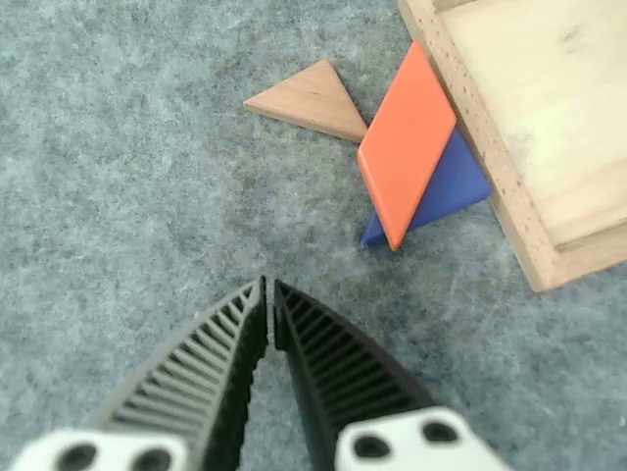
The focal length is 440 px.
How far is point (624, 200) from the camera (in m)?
0.143
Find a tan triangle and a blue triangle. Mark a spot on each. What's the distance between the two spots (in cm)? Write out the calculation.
Tan triangle: at (312, 100), depth: about 14.3 cm
Blue triangle: at (458, 185), depth: about 13.5 cm
Difference in the image plane: about 5.2 cm
Depth difference = 14.3 - 13.5 = 0.8 cm
Distance = sqrt(difference in the image plane^2 + depth difference^2) = sqrt(5.2^2 + 0.8^2) = 5.3 cm
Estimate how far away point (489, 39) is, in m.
0.151
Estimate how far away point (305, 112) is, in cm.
14.2
